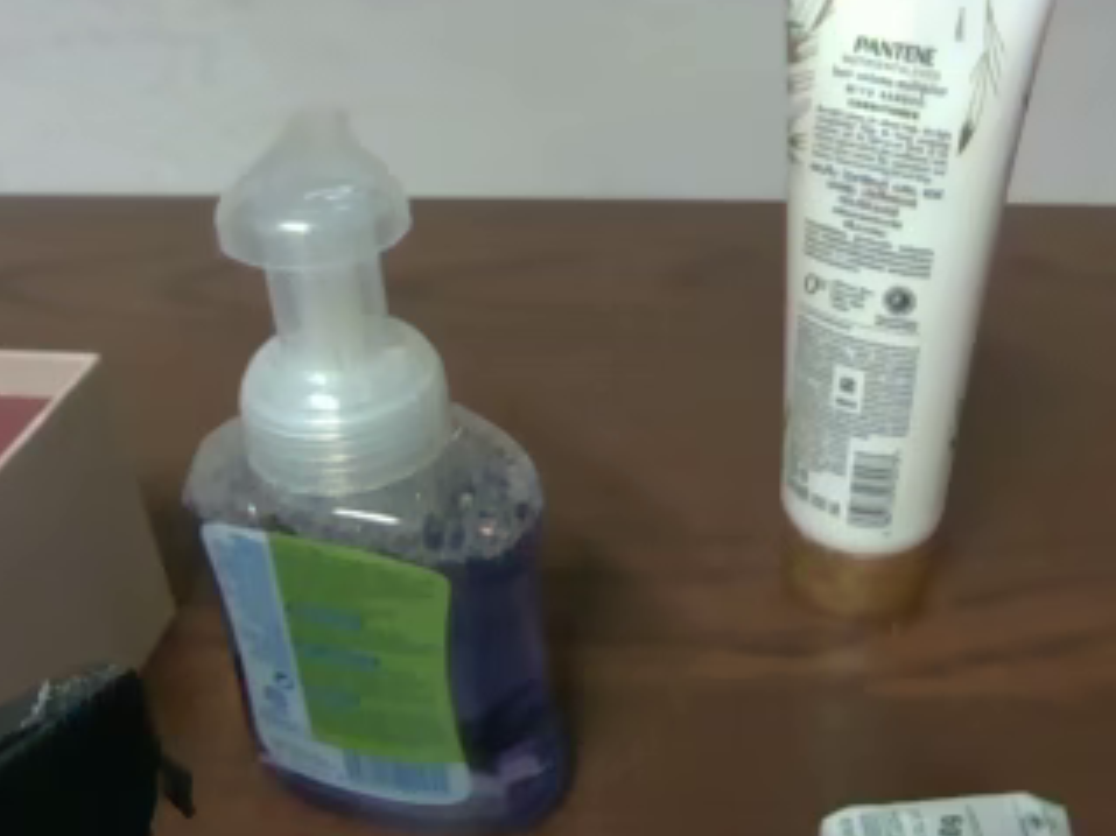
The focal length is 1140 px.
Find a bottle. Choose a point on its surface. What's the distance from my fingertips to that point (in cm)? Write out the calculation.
Where the fingertips would meet: at (683, 769), depth ≈ 9.5 cm
Bottle: at (358, 494), depth ≈ 22.6 cm
Forward = object depth − fingertip depth = 22.6 − 9.5 = 13.1 cm
Right of the fingertips ≈ -6.5 cm
Down from the fingertips ≈ -0.6 cm
Total distance = √(forward² + right² + down²) = √(13.1² + (-6.5)² + (-0.6)²) = 14.6 cm
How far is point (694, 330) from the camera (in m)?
0.500
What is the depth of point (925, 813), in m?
0.252
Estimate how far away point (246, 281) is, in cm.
53.5
